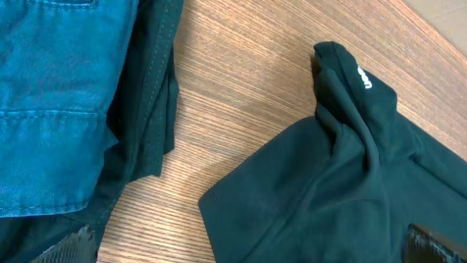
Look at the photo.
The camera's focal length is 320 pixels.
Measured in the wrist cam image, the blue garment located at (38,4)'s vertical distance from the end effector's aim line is 6.0 cm up.
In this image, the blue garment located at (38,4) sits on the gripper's left.
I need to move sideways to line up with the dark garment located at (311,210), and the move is 5.0 cm to the right.
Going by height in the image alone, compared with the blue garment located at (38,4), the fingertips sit lower.
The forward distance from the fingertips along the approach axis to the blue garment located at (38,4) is 7.5 cm.
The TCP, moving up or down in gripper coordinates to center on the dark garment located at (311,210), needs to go 10.7 cm down.
